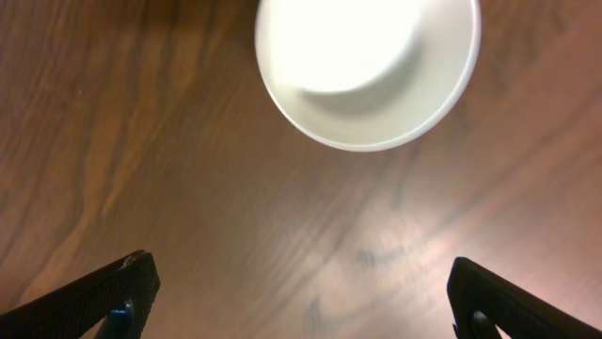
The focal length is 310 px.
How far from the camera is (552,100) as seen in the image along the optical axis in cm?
21.6

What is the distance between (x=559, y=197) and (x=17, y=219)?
1.412 feet

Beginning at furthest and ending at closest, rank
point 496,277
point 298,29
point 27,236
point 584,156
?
point 27,236 → point 584,156 → point 298,29 → point 496,277

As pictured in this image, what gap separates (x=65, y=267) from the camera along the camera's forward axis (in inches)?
10.06

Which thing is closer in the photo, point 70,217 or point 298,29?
point 298,29

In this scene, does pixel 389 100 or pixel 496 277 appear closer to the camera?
pixel 496 277

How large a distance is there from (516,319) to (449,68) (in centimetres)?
16.5

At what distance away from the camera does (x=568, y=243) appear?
0.24m

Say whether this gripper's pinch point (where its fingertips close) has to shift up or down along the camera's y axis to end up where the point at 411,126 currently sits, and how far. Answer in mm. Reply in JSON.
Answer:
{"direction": "up", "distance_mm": 61}

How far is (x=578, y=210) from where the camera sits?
0.24 m

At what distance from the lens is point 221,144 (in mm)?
227

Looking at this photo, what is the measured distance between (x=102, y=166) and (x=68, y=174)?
2.9cm

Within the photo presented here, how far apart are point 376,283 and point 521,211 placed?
0.13 m

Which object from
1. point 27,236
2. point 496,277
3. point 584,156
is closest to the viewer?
point 496,277

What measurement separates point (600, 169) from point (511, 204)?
0.225 ft

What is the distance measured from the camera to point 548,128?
0.22 m

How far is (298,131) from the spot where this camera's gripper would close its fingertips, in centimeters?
14.3

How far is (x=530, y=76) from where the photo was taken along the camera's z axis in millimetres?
212

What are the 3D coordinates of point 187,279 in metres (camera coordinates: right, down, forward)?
(-0.093, 0.094, 0.257)

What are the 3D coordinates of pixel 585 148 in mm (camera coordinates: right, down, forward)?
(214, -15, 225)

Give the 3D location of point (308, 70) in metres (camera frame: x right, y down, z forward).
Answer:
(0.007, -0.068, 0.211)

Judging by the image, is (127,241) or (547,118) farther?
(127,241)

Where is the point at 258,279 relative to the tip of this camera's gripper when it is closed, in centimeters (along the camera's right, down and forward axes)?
(-3.3, 5.8, 16.1)

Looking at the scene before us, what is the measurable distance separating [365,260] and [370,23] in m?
0.18

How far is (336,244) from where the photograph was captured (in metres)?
0.25

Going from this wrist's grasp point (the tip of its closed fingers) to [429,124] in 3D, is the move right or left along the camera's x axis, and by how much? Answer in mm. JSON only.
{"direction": "right", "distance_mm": 82}

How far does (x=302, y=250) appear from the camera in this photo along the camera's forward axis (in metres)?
0.25
